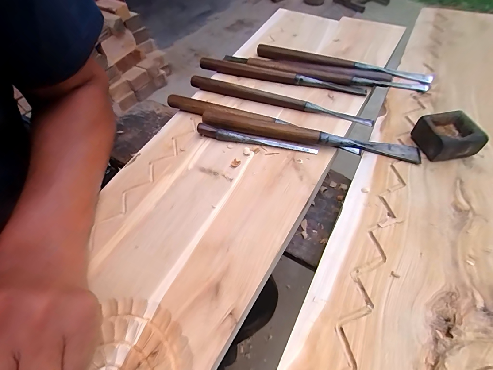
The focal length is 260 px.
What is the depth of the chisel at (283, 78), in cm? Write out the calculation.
Edge pixels: (199, 63), (366, 92)
Real size ≈ 25.5 cm
Apparent size = √((366 − 199)² + (92 − 63)²) = 169 px
Distance = focal length × real size ÷ apparent size = 260 × 25.5 ÷ 169 = 39.2 cm
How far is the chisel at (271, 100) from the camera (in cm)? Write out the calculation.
Edge pixels: (190, 81), (371, 120)
Real size ≈ 25.2 cm
Apparent size = √((371 − 190)² + (120 − 81)²) = 185 px
Distance = focal length × real size ÷ apparent size = 260 × 25.2 ÷ 185 = 35.4 cm
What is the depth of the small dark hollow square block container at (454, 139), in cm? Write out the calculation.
Edge pixels: (413, 141), (482, 130)
Real size ≈ 7.5 cm
Apparent size = √((482 − 413)² + (141 − 130)²) = 70 px
Distance = focal length × real size ÷ apparent size = 260 × 7.5 ÷ 70 = 27.9 cm
